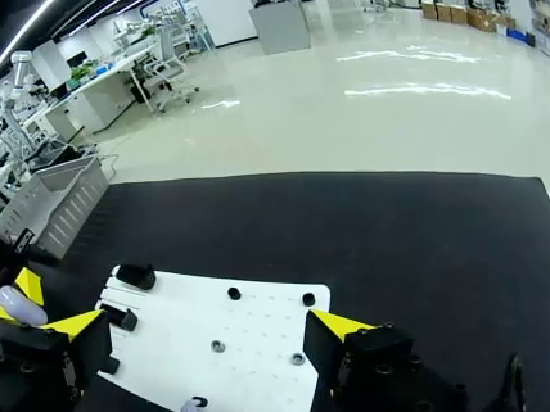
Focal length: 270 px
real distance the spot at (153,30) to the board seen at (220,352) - 16.4 ft
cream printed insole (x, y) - cream printed insole not visible
